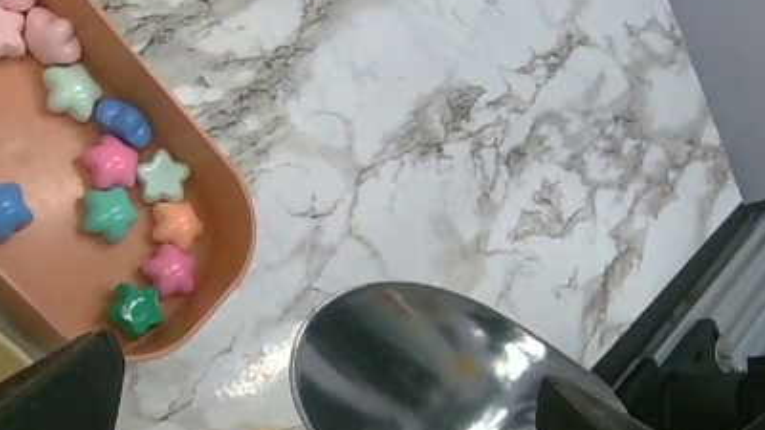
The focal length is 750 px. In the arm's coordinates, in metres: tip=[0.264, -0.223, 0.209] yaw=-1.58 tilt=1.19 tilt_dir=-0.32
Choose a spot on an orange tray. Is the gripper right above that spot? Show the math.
Orange tray: pixel (52, 276)
Going straight down, the gripper lands at: (47, 426)
Error right in the image: about -0.006 m
Error up in the image: about 0.060 m
Image right, in the arm's axes = (cos(yaw), sin(yaw)) = (cos(-1.58), sin(-1.58)) = (-0.009, -1.000)
Image up, in the arm's axes = (-sin(yaw), cos(yaw)) = (1.000, -0.009)
Move = error right * image right + error up * image up = -0.006 * (-0.009, -1.000) + 0.060 * (1.000, -0.009) = (0.060, 0.005) m
Target = tip + move = (0.264, -0.223) + (0.060, 0.005) = (0.324, -0.218) m
Distance to move = sqrt(0.060^2 + 0.005^2) = 0.060 m
Lined up (within 0.02 m)? 0.060 >= 0.02, so no
